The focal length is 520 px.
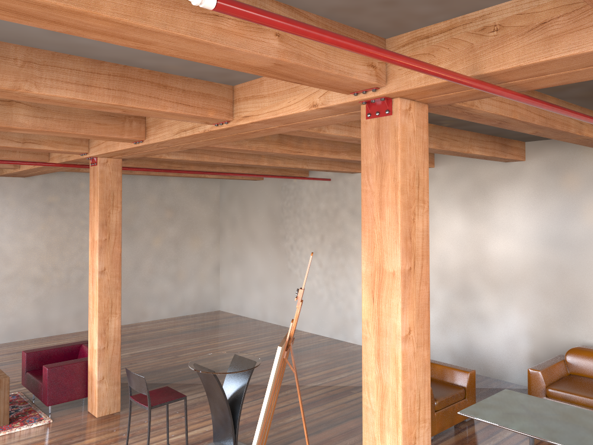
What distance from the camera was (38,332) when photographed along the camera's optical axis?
1023 centimetres

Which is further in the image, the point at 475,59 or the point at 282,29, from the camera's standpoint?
the point at 475,59

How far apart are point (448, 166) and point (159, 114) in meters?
5.60

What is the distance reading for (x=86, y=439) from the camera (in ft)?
18.8

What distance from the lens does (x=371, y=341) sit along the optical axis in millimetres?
3148

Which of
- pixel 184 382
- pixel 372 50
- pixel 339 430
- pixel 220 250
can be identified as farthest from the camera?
pixel 220 250

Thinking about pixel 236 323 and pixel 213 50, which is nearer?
pixel 213 50

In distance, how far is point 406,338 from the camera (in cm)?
302

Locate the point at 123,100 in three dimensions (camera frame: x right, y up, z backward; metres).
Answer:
(-1.13, 0.80, -3.39)

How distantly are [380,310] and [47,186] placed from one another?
9034mm

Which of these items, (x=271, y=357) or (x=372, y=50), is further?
(x=271, y=357)

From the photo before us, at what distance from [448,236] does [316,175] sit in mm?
3147

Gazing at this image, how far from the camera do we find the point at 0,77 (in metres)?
2.91

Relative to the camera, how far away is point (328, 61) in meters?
2.57

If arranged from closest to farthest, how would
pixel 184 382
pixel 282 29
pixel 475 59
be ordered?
1. pixel 282 29
2. pixel 475 59
3. pixel 184 382

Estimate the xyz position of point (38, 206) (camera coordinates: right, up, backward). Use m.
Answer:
(-4.99, 0.31, -10.17)

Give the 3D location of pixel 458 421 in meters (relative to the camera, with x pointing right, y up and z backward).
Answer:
(1.82, -2.23, -6.01)

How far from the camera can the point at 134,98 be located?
11.3 ft

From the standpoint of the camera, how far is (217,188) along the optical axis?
12.9m

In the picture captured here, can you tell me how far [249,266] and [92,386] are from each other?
593 cm

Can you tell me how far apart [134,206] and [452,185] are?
6.83 metres

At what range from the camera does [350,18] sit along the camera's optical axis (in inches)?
101

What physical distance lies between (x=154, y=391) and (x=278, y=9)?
3.96 m
